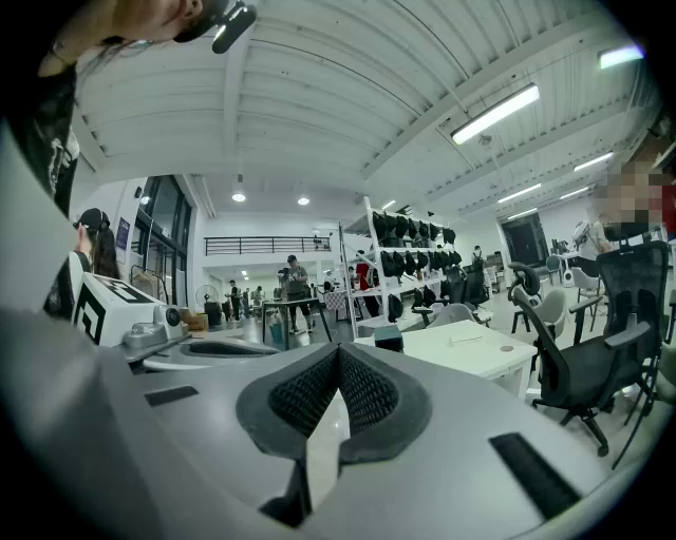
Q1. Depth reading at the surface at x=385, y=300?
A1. About 144 cm

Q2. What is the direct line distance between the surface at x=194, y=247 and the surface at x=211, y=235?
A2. About 111 cm

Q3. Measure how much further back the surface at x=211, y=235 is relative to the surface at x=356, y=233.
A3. About 354 cm

